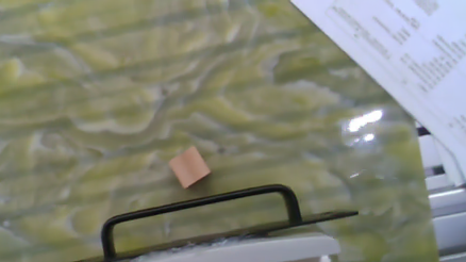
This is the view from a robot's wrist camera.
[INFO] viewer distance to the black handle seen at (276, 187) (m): 0.32
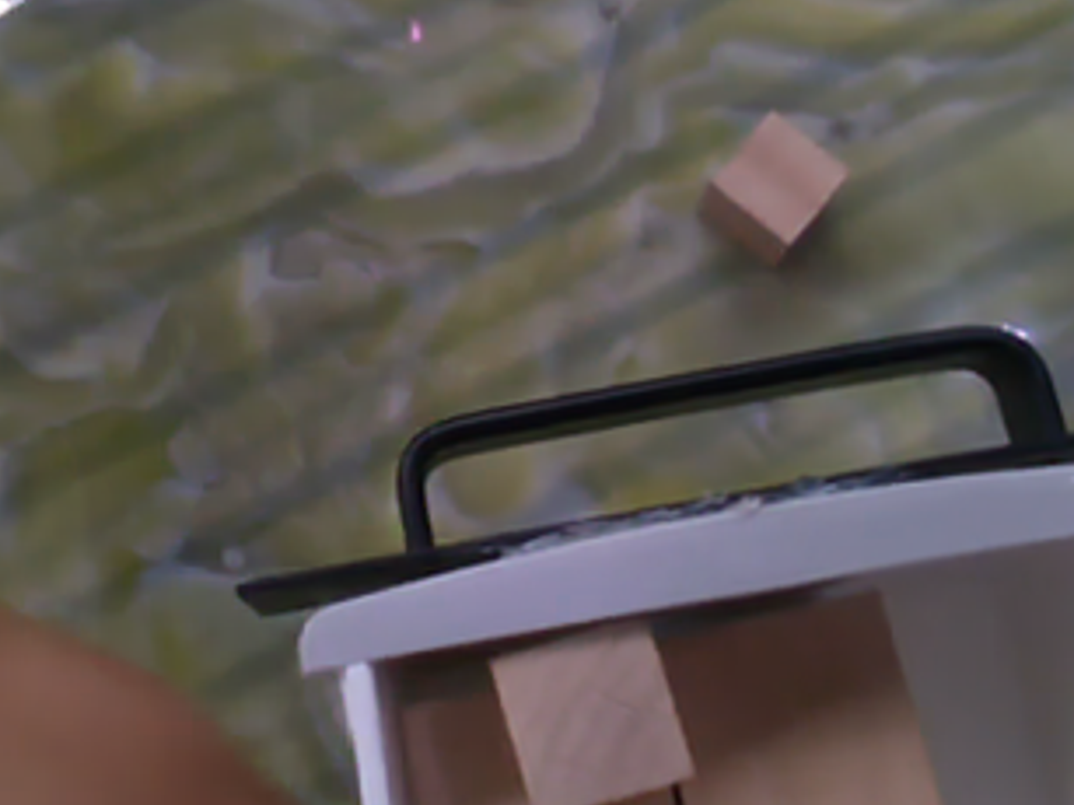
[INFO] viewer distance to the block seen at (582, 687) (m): 0.31
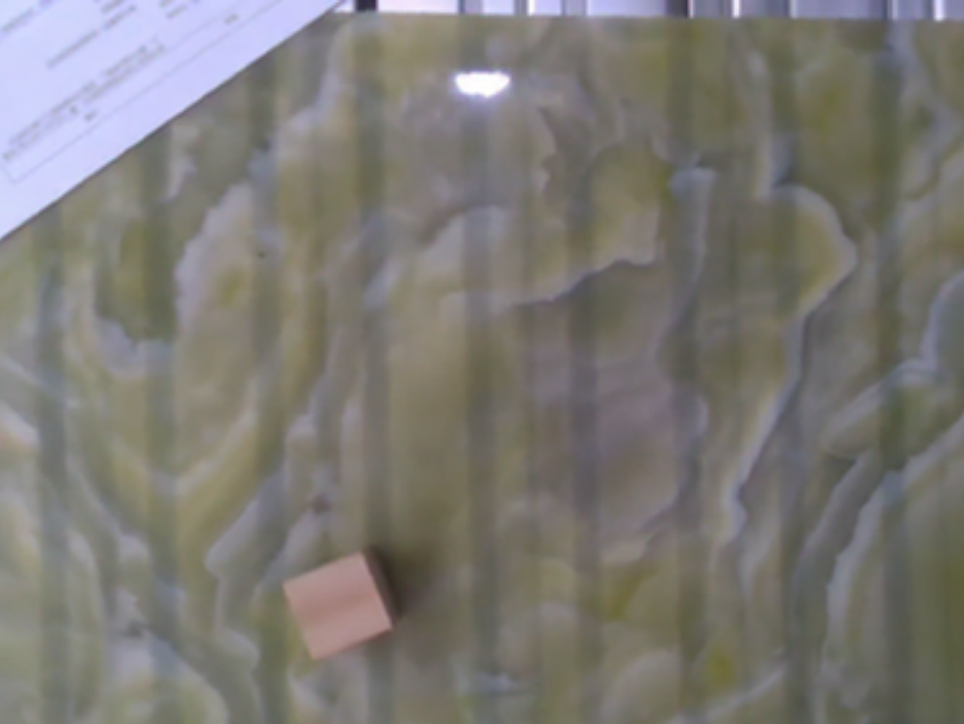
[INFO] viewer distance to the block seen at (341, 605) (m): 0.41
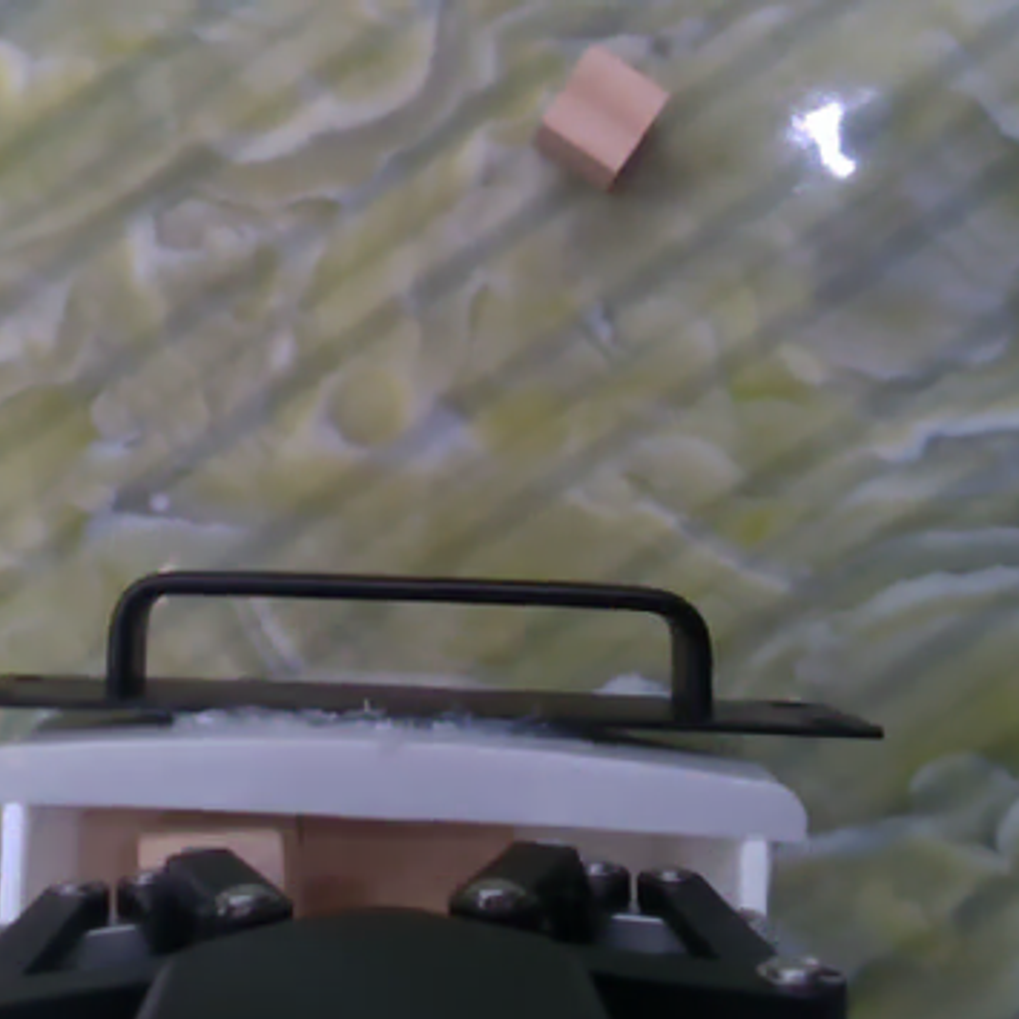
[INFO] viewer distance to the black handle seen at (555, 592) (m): 0.29
